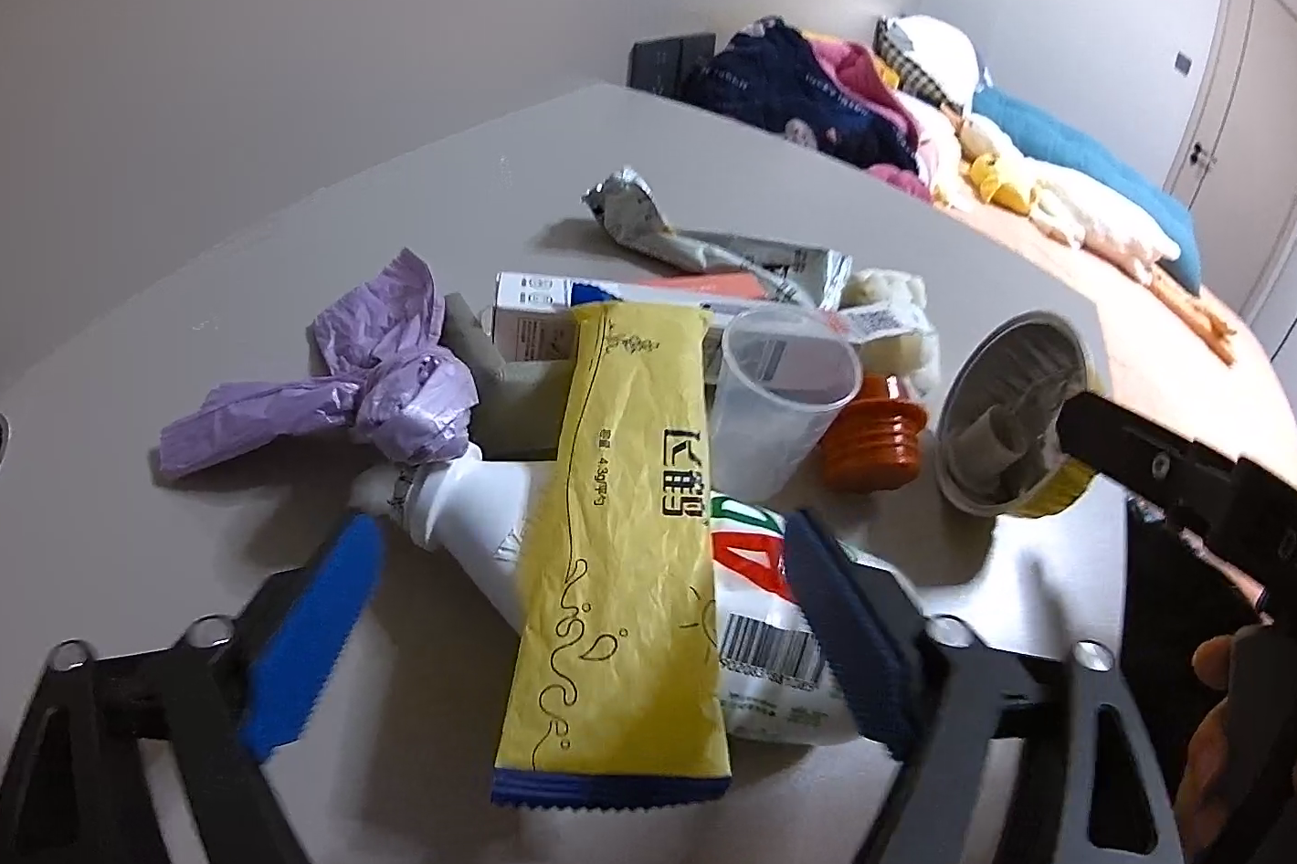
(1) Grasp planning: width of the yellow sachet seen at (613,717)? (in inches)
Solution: It's about 1.7 in across.
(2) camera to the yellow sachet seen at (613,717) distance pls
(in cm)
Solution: 9.8 cm.
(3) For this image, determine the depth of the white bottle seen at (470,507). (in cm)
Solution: I'd estimate 13.9 cm.
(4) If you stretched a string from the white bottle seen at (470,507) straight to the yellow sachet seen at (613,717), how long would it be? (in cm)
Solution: Best guess: 6.4 cm.
